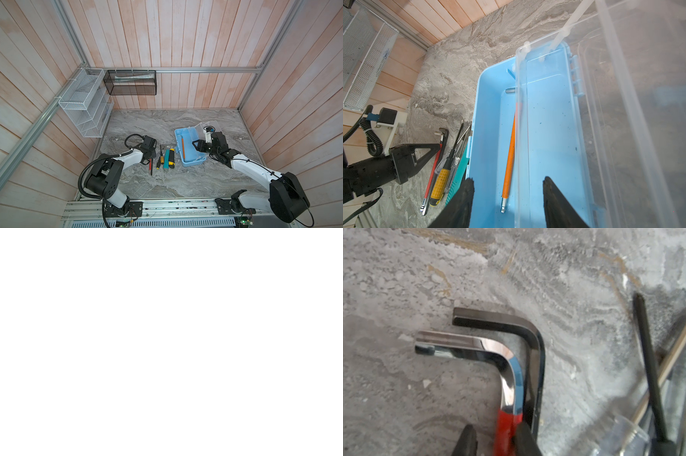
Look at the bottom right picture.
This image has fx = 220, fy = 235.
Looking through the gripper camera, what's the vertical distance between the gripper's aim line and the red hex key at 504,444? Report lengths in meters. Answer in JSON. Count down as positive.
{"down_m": 0.007}
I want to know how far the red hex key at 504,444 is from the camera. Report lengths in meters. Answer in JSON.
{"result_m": 0.099}
